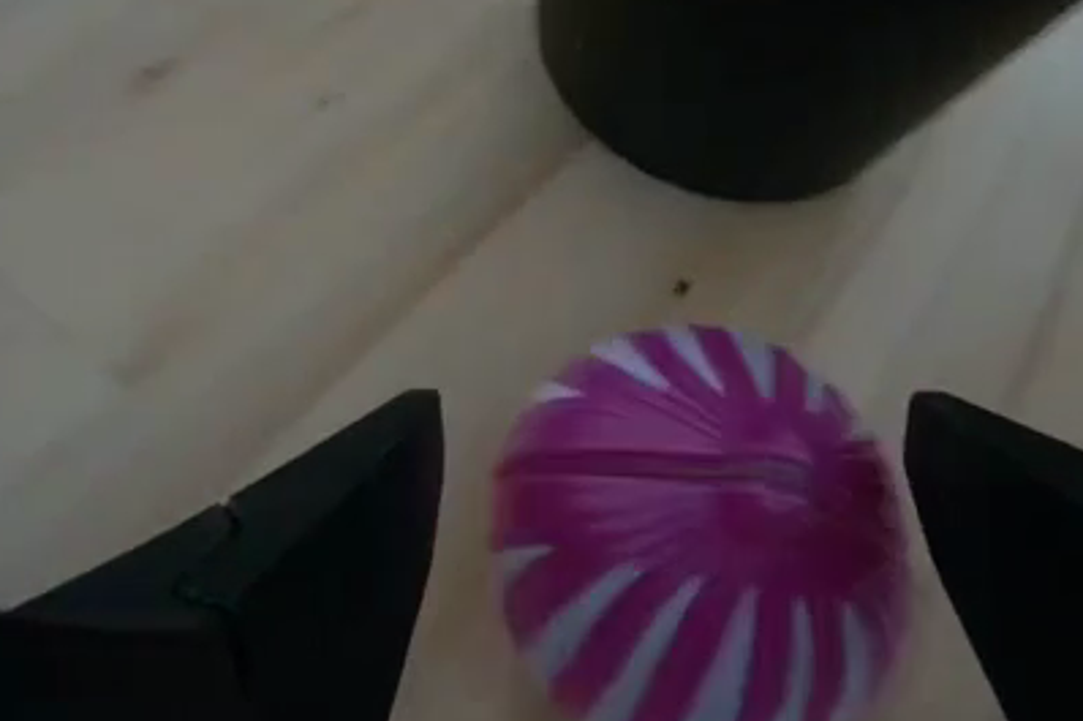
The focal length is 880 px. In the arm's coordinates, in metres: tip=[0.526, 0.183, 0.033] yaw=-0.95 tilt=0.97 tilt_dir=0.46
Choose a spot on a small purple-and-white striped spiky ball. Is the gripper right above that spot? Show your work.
Small purple-and-white striped spiky ball: at (700, 537)
Spot straight below the gripper: (677, 439)
Gap right in the image ≈ 0.001 m
Gap up in the image ≈ -0.014 m
Image right, in the arm's axes = (cos(yaw), sin(yaw)) = (cos(-0.95), sin(-0.95)) = (0.582, -0.813)
Image up, in the arm's axes = (-sin(yaw), cos(yaw)) = (0.813, 0.582)
Move = gap right * image right + gap up * image up = 0.001 * (0.582, -0.813) + (-0.014) * (0.813, 0.582) = (-0.011, -0.009) m
New position = tip + move = (0.526, 0.183) + (-0.011, -0.009) = (0.515, 0.174) m
Length of the move = sqrt((-0.011)^2 + (-0.009)^2) = 0.014 m
Lined up (within 0.02 m)? 0.014 < 0.02, so yes
